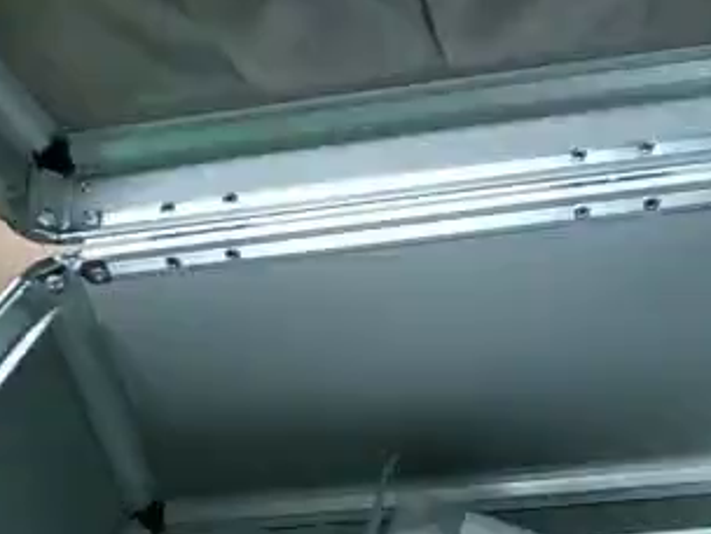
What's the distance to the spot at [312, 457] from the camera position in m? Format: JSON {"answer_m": 0.329}
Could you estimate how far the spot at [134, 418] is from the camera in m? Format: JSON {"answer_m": 0.331}
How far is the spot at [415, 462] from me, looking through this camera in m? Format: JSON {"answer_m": 0.325}
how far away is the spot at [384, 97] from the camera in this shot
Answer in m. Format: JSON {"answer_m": 0.305}
